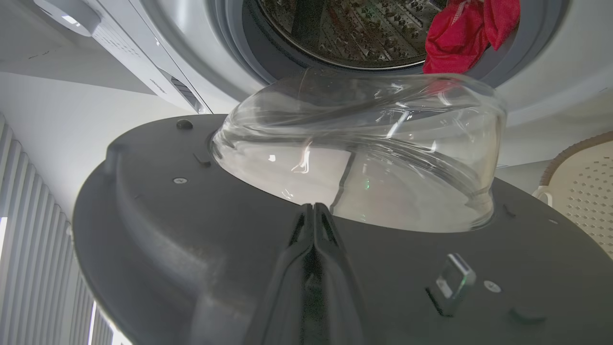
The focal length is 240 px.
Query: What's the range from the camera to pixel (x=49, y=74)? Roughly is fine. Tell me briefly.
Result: Somewhere near 101cm.
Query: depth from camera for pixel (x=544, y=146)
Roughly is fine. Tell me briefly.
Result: That's 39cm.
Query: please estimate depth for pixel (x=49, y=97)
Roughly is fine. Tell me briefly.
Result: The depth is 105cm.
